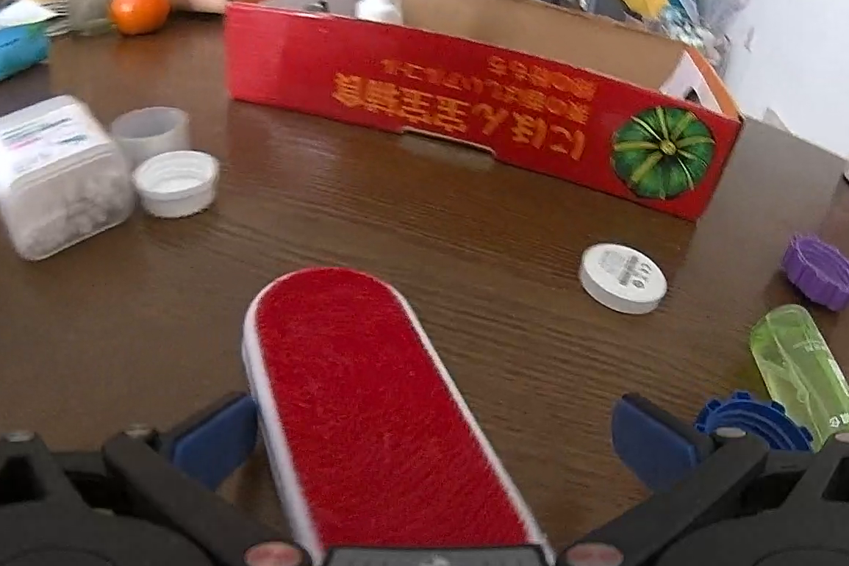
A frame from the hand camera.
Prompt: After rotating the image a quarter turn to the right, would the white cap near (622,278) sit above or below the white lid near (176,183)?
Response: Below.

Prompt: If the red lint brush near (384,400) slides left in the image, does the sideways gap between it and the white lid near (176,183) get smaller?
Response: Yes.

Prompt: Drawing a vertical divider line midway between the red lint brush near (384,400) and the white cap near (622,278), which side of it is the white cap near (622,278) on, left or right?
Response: Right.

